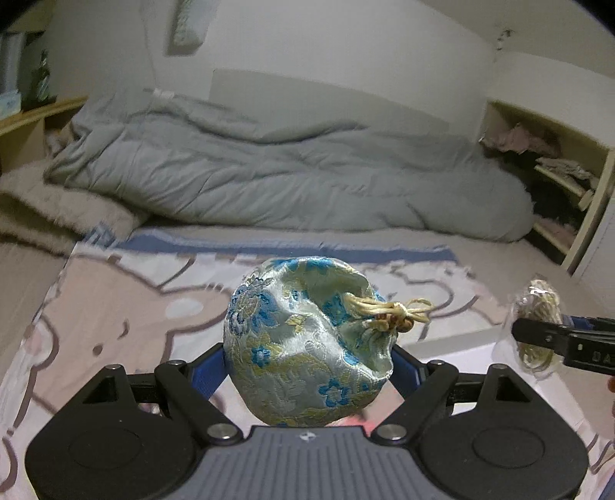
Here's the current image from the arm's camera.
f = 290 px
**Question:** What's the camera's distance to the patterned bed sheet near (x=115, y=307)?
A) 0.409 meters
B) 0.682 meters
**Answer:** A) 0.409 meters

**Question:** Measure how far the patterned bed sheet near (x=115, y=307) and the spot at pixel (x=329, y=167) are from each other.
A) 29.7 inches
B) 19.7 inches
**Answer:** A) 29.7 inches

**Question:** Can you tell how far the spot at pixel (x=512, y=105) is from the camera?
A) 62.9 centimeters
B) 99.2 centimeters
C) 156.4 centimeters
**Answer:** B) 99.2 centimeters

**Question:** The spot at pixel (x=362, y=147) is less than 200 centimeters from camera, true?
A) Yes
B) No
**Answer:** A) Yes

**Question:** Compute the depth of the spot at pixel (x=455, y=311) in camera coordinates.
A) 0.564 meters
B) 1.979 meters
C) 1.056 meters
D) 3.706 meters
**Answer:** A) 0.564 meters

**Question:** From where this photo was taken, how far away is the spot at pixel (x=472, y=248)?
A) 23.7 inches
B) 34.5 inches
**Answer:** B) 34.5 inches

